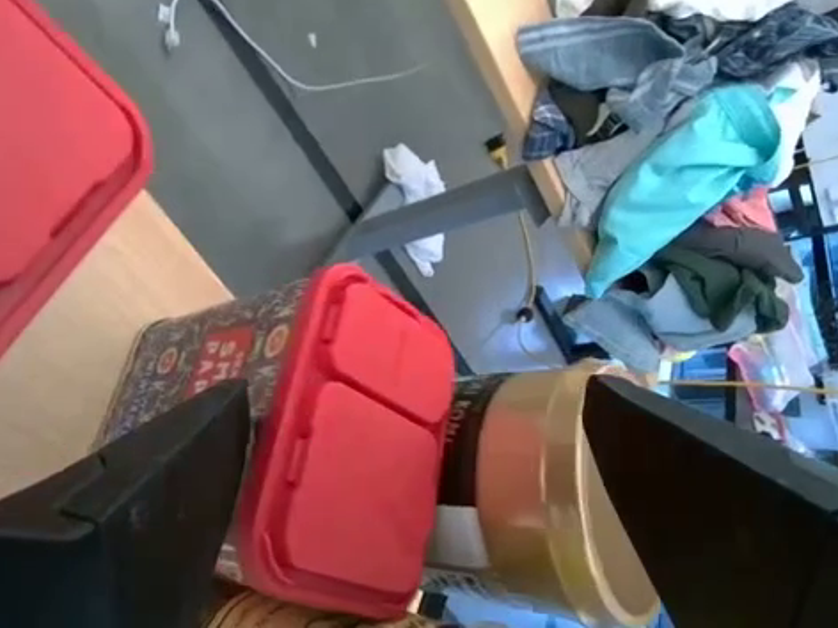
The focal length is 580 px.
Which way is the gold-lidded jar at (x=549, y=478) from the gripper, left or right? right
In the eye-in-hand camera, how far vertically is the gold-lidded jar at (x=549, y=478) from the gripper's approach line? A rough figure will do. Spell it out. twenty-one millimetres down
